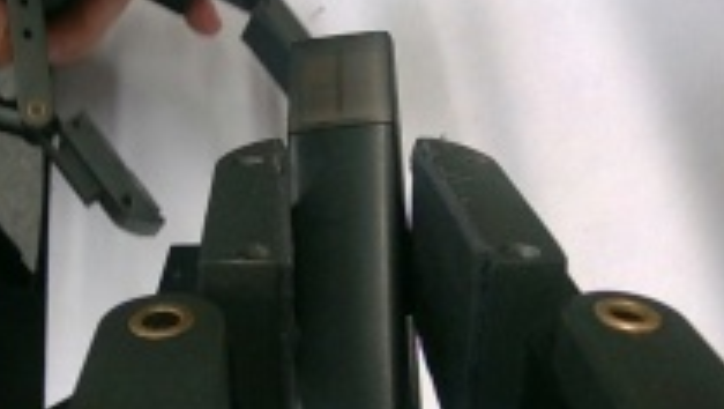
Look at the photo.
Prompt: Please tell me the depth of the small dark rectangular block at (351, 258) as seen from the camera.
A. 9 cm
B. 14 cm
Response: A. 9 cm

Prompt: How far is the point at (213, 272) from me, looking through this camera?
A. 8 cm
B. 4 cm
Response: A. 8 cm

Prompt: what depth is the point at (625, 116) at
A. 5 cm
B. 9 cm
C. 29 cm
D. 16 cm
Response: C. 29 cm

